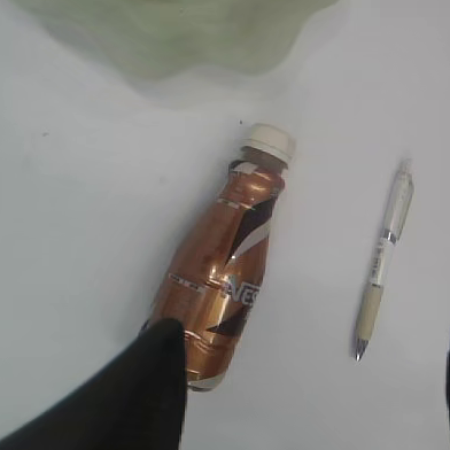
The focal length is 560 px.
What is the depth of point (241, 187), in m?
0.343
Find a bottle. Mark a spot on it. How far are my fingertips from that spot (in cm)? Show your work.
Where the fingertips would meet: at (318, 358), depth ≈ 12.0 cm
Bottle: at (210, 286), depth ≈ 32.6 cm
Forward = object depth − fingertip depth = 32.6 − 12.0 = 20.6 cm
Right of the fingertips ≈ -5.8 cm
Down from the fingertips ≈ 1.3 cm
Straight-line distance = √(forward² + right² + down²) = √(20.6² + (-5.8)² + 1.3²) = 21.4 cm
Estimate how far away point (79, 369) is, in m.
0.363
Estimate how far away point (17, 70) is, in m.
0.355
